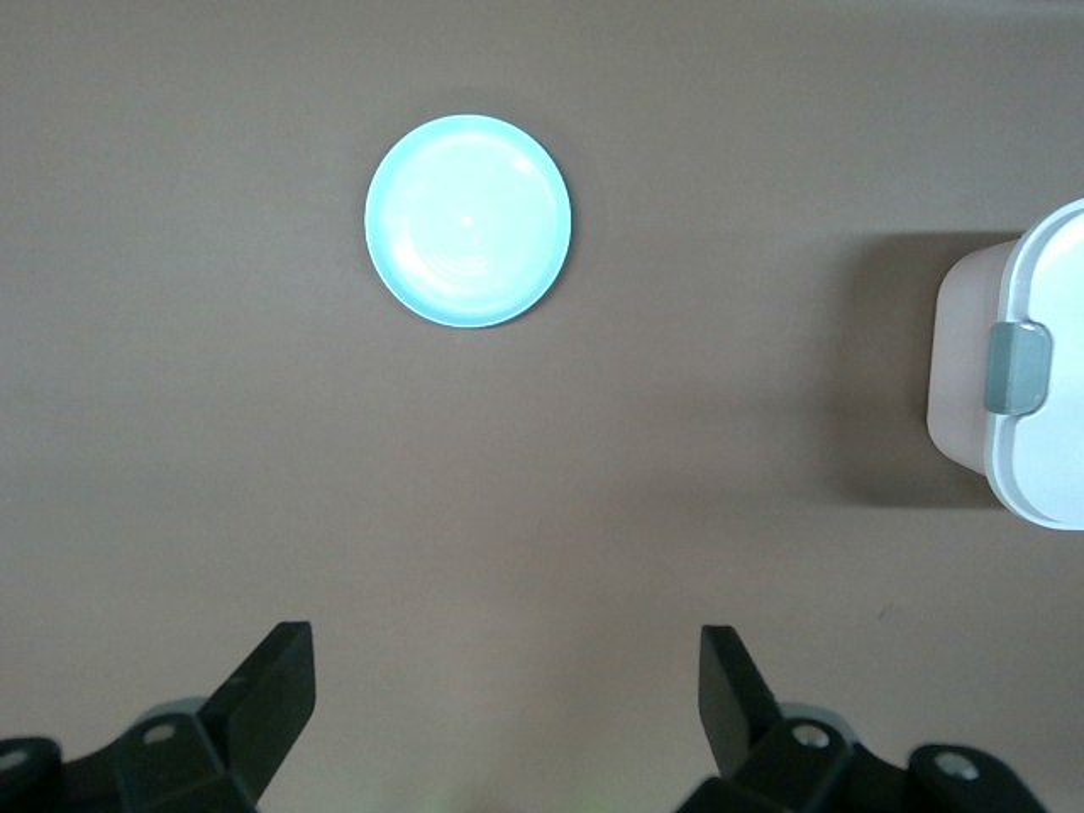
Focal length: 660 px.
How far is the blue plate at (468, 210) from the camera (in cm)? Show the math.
Real size ≈ 18.6 cm
Opposite edges: (467, 116), (467, 327)
Apparent size = 327 - 116 = 211 px
Depth = focal length × real size / apparent size = 660 × 18.6 / 211 = 58.2 cm
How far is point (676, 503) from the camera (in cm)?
63.7
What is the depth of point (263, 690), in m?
0.12
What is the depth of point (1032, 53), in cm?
56.9
